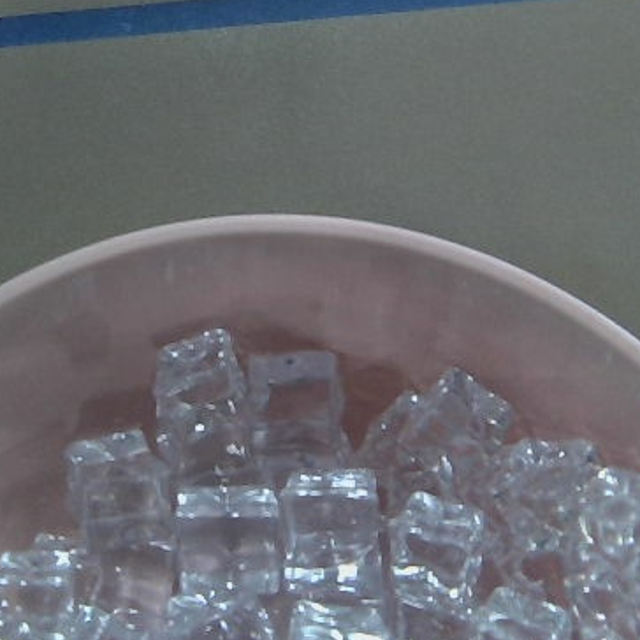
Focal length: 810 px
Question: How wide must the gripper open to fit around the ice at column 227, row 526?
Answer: About 24 millimeters.

